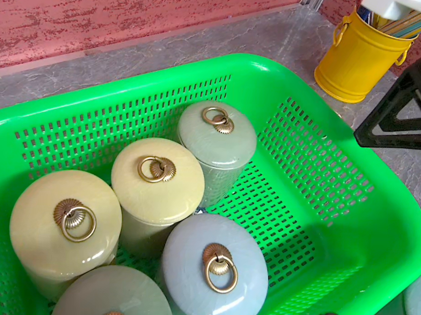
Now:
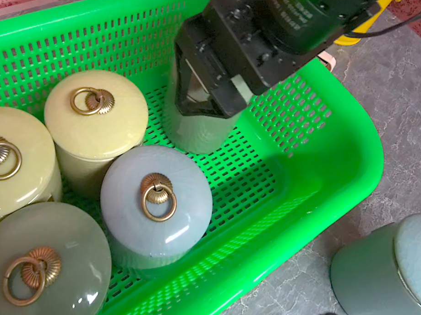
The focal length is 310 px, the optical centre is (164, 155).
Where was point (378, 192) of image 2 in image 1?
hidden
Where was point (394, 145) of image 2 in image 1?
hidden
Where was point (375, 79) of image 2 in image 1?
hidden
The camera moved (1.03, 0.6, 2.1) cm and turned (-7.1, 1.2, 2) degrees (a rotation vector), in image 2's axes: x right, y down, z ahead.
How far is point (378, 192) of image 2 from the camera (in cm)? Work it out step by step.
Match in image 1: hidden, so can't triangulate
Depth by eye ≈ 36.4 cm
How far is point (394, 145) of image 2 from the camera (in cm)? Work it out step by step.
Match in image 1: hidden, so can't triangulate
Depth by eye ≈ 40.5 cm
